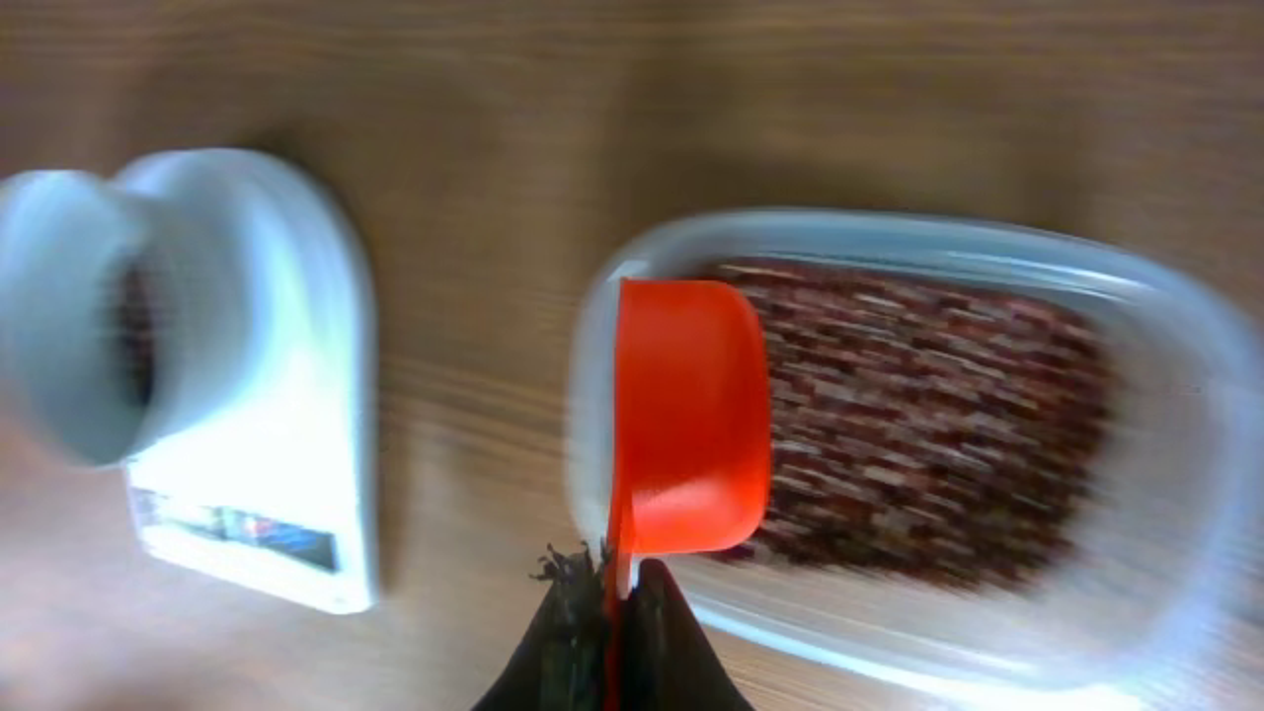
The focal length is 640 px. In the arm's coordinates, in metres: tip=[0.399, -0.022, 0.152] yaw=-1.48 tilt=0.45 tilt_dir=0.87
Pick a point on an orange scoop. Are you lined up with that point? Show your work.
Orange scoop: at (692, 368)
Spot straight below the gripper: (764, 402)
Offset right in the picture ≈ 0.006 m (measured parallel to the ground, though from here the point appears left of the landing spot)
Offset up in the picture ≈ 0.031 m
Picture right, in the arm's axes = (cos(yaw), sin(yaw)) = (cos(-1.48), sin(-1.48)) = (0.091, -0.996)
Picture up, in the arm's axes = (-sin(yaw), cos(yaw)) = (0.996, 0.091)
Move = offset right × picture right + offset up × picture up = 0.006 × (0.091, -0.996) + 0.031 × (0.996, 0.091) = (0.031, -0.003) m
Goal = tip + move = (0.399, -0.022) + (0.031, -0.003) = (0.430, -0.025) m
Length of the move = √(0.031² + (-0.003)²) = 0.031 m
Lined up (within 0.02 m)? 0.031 ≥ 0.02, so no
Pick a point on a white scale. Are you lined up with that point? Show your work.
White scale: at (243, 447)
Spot straight below the gripper: (764, 402)
Offset right in the picture ≈ -0.247 m
Offset up in the picture ≈ -0.035 m
Picture right, in the arm's axes = (cos(yaw), sin(yaw)) = (cos(-1.48), sin(-1.48)) = (0.091, -0.996)
Picture up, in the arm's axes = (-sin(yaw), cos(yaw)) = (0.996, 0.091)
Move = offset right × picture right + offset up × picture up = -0.247 × (0.091, -0.996) + (-0.035) × (0.996, 0.091) = (-0.057, 0.243) m
Goal = tip + move = (0.399, -0.022) + (-0.057, 0.243) = (0.342, 0.221) m
Length of the move = √((-0.057)² + 0.243²) = 0.250 m
Lined up (within 0.02 m)? 0.250 ≥ 0.02, so no
